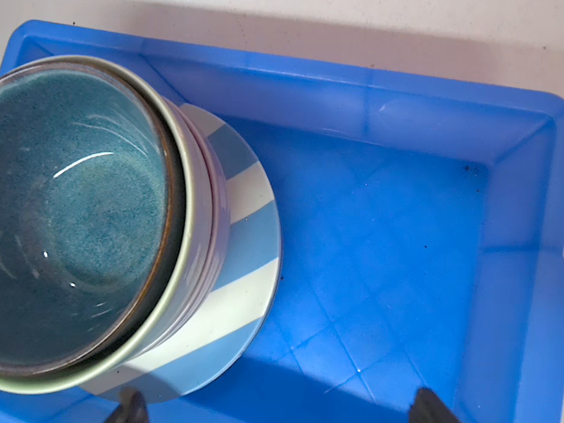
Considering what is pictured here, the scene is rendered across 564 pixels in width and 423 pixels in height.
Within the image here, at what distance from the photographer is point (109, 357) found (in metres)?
0.181

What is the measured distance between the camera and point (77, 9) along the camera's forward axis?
1.282 ft

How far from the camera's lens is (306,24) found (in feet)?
1.116

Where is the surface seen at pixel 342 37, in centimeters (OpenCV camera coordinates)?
(5.0, -13.9, 33.2)

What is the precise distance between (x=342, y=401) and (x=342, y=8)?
0.292 meters

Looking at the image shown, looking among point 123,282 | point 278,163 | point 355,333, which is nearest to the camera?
point 123,282

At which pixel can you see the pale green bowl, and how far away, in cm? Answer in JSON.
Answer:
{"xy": [189, 235], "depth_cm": 18.2}

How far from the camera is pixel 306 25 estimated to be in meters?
0.340

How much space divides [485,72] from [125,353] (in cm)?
30.3

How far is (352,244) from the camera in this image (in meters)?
0.308

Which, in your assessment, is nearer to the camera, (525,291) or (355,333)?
(525,291)

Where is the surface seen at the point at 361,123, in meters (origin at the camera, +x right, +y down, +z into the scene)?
(0.056, -0.059, 0.280)

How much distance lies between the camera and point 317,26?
0.338 metres

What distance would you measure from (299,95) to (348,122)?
0.044m

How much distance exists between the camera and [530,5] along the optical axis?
30.5cm

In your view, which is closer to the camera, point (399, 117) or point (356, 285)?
point (399, 117)

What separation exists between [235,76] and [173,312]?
139 mm

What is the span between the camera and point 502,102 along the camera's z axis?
0.209 meters
